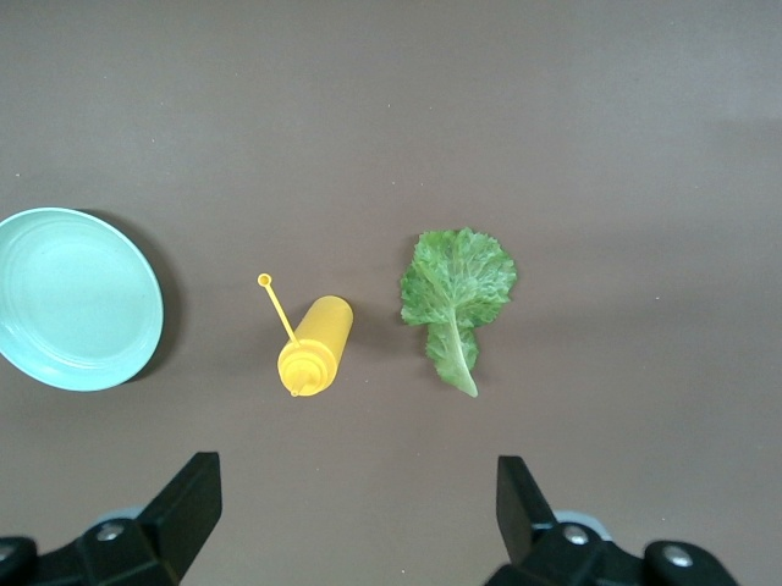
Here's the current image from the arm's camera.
**Question:** If this shot were displayed mirrored, like a selfie preview, is the green lettuce leaf on the right or left of the yellow squeeze bottle near column 308, row 363?
**Answer:** Left.

**Question:** Suppose the camera were aimed squarely at the green lettuce leaf. Which way, left or right, should it pan to center the yellow squeeze bottle near column 308, row 363?
**Answer:** Left.

